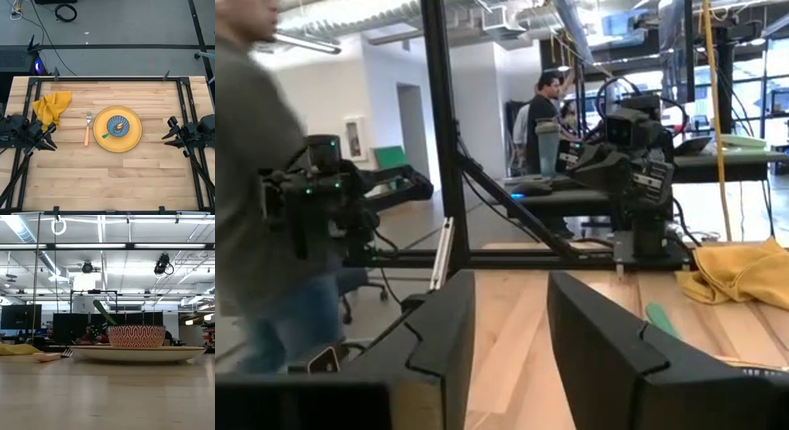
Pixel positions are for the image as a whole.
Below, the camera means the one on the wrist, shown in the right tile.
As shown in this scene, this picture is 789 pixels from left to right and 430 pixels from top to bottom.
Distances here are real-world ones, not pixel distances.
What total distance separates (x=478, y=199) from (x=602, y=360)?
0.759 m

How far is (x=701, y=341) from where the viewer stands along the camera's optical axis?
0.502 metres

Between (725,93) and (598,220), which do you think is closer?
(598,220)

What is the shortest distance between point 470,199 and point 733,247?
0.463 m

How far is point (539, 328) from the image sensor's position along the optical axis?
0.557m

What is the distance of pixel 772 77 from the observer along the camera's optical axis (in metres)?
4.893

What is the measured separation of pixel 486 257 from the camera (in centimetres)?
83.1

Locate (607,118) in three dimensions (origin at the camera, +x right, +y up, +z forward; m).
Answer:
(0.157, 0.144, 0.625)

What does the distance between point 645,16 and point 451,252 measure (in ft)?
16.751

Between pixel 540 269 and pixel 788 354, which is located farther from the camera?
pixel 540 269

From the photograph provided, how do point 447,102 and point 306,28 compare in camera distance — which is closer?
point 447,102

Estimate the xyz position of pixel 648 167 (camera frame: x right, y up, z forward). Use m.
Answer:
(0.206, 0.068, 0.593)

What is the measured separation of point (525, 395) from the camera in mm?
426

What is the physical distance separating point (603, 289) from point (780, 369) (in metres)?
0.267

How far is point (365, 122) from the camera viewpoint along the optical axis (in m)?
4.741

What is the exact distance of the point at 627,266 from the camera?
74.7 centimetres

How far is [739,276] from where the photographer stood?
0.602 metres

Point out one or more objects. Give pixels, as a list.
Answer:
- person [241, 175]
